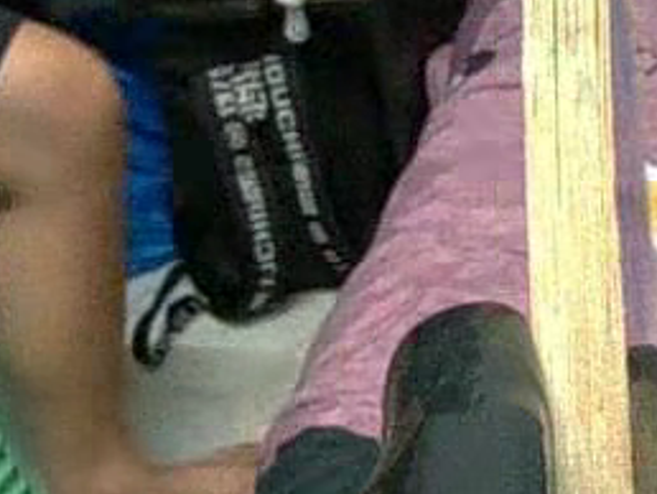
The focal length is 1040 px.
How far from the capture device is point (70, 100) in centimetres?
81.9

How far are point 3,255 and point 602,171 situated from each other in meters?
0.81

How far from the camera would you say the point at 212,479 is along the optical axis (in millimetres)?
1012

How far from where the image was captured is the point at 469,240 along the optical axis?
25.11 inches

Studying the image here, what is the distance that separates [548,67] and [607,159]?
1.1 cm

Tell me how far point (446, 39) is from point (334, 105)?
18.0 centimetres

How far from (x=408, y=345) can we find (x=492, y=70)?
2.465ft

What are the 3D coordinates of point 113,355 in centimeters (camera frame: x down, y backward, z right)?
(9.3, -91.2, -17.8)

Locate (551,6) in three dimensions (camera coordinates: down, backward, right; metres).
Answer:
(-0.022, -0.094, 0.020)

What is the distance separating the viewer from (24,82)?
2.633 feet

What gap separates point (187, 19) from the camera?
43.90 inches

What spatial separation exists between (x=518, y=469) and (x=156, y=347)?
3.958ft

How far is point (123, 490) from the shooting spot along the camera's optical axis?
37.44 inches

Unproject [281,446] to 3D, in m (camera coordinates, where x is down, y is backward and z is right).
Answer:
(0.102, -0.534, -0.023)

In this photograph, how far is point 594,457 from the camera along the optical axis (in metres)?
0.08

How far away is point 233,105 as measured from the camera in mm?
1149

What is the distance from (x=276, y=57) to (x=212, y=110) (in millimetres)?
91

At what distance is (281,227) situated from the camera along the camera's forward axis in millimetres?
1193
